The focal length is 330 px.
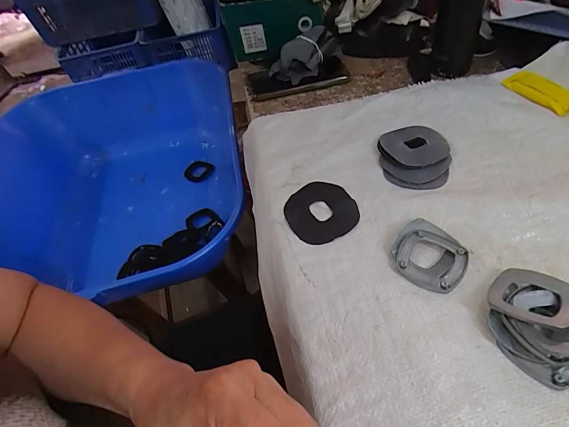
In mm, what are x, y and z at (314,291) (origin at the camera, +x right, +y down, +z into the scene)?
(29, 74, 316)

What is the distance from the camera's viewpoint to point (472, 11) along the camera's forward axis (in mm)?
464

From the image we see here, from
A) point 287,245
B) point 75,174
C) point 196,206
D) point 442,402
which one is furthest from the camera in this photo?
point 75,174

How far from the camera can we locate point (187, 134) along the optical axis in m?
0.919

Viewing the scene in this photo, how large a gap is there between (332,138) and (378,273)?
21.4 cm

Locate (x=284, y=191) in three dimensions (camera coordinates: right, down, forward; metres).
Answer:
(0.002, -0.026, 0.401)

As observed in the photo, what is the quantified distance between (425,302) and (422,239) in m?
0.064

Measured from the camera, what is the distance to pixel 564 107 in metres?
0.421

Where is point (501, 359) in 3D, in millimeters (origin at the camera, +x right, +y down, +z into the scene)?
(174, 117, 251)

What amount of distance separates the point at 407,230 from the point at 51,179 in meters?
0.833

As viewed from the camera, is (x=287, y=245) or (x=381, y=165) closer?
(x=287, y=245)

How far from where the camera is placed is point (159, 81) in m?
0.883

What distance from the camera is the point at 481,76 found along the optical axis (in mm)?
502

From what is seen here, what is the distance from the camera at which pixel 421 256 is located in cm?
31.9

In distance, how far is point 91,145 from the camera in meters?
0.889

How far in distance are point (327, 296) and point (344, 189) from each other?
136 mm

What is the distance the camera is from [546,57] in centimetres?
47.0

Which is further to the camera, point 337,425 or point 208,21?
point 208,21

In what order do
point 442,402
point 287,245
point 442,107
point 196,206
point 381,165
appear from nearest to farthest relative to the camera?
point 442,402 → point 287,245 → point 381,165 → point 442,107 → point 196,206

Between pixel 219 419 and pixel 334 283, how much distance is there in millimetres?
168

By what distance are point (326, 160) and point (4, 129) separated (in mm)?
760

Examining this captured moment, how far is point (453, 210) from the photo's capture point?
0.346m

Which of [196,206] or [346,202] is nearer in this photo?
[346,202]
